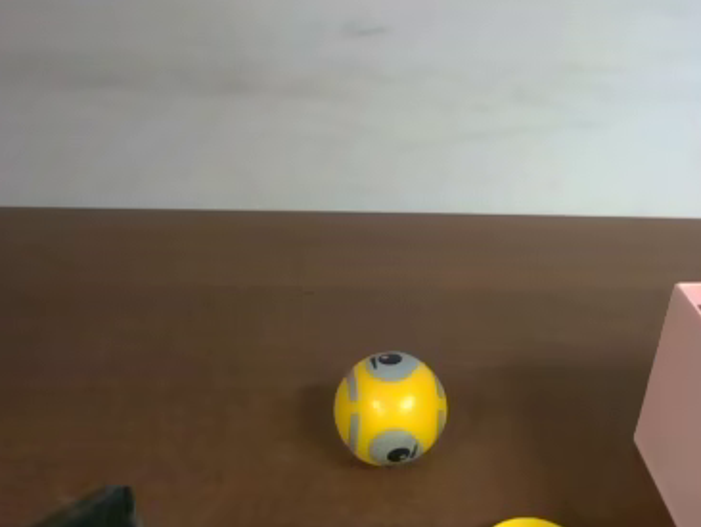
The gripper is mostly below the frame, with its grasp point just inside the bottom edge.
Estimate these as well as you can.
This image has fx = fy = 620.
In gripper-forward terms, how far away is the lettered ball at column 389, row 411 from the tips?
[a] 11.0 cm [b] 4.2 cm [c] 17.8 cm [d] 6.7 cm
[c] 17.8 cm
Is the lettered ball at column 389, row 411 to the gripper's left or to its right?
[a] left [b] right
[a] left
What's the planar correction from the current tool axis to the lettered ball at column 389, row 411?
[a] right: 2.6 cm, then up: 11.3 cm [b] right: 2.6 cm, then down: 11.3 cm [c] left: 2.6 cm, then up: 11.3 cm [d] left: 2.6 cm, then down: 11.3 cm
[d] left: 2.6 cm, then down: 11.3 cm
